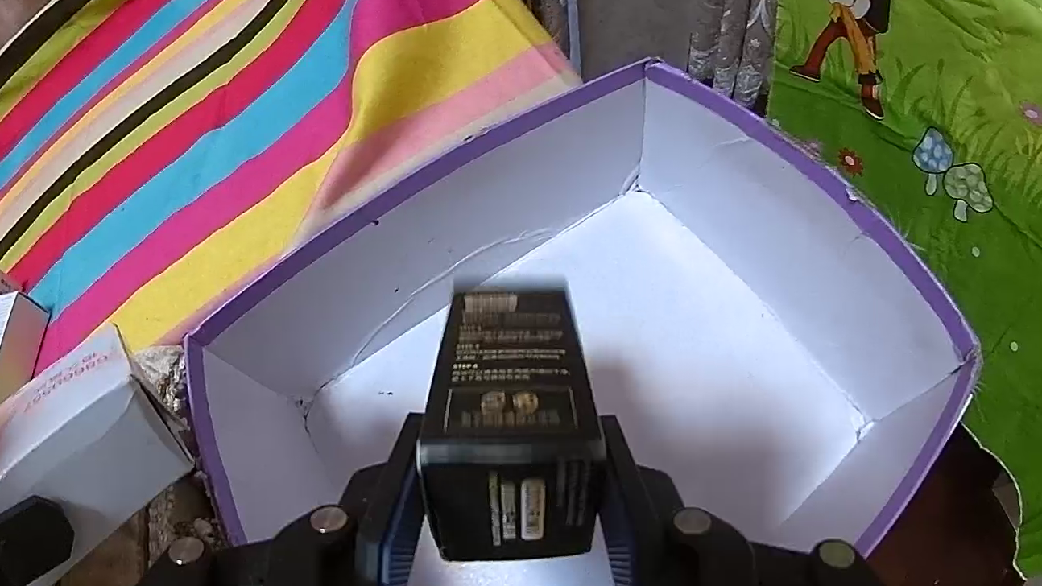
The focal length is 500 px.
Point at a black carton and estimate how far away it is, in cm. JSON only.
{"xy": [512, 437], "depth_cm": 9.4}
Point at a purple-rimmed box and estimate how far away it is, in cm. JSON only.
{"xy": [776, 353], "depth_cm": 27.0}
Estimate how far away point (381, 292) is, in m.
0.27
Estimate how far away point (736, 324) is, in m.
0.28
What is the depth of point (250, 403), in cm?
22.6
